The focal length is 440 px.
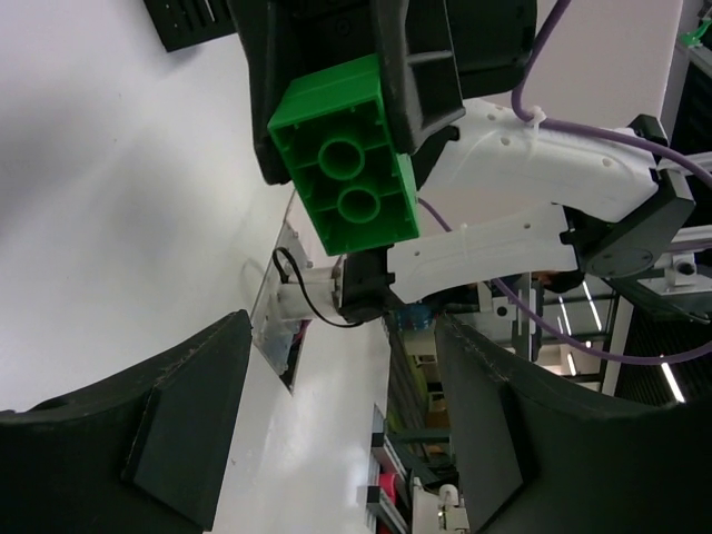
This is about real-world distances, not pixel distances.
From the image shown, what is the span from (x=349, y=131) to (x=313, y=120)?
12 mm

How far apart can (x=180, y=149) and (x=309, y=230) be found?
32.1cm

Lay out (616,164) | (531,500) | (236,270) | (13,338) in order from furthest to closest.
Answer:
(236,270) → (616,164) → (13,338) → (531,500)

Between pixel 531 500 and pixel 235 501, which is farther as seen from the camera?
pixel 235 501

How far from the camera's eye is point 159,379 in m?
0.087

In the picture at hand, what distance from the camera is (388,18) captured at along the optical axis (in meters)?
0.125

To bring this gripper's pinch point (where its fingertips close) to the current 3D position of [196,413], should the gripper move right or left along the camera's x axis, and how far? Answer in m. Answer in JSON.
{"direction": "left", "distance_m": 0.032}

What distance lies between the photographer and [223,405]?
0.395 ft

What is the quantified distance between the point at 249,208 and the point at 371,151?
431 millimetres

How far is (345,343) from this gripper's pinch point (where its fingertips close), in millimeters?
682

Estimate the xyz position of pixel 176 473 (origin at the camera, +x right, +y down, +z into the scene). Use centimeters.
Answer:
(-3.9, 4.3, 9.1)

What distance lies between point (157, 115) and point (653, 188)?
425mm

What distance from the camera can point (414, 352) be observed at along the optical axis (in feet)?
17.016

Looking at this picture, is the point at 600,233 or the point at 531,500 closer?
the point at 531,500

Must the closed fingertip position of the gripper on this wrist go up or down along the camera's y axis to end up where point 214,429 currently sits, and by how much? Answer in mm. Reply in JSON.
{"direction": "down", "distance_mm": 24}

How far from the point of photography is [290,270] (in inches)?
23.20

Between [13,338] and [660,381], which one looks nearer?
[13,338]

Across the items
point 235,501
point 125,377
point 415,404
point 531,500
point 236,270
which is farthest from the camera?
point 415,404

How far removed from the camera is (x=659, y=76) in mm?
607

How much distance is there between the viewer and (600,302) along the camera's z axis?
462.8 cm

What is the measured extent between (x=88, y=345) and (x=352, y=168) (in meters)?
0.259

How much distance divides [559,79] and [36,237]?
0.663 metres

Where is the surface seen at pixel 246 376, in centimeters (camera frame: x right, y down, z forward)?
(-12.4, 11.9, 47.3)

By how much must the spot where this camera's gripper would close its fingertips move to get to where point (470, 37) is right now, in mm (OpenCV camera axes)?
(67, -144, 87)

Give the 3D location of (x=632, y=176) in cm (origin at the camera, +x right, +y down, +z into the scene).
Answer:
(21.3, -7.1, 33.9)

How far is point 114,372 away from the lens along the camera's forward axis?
12.18 inches

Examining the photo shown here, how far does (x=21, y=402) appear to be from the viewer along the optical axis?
24.6 cm
